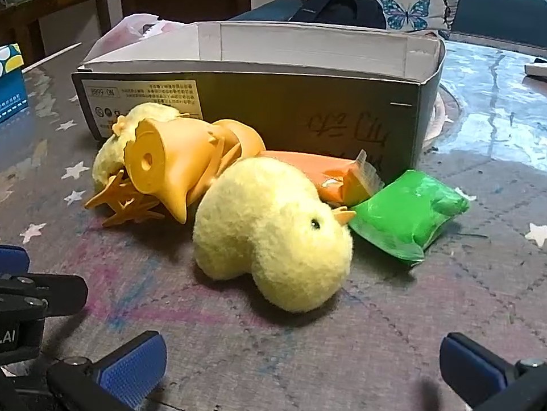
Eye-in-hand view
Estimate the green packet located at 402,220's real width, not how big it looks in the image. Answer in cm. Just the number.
3.8

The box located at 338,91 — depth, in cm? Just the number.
24.2

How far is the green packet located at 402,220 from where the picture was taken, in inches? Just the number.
8.2

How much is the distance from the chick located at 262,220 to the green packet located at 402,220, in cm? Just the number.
7.1

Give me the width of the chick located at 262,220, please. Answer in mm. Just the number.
75

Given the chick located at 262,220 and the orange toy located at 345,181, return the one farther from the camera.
orange toy

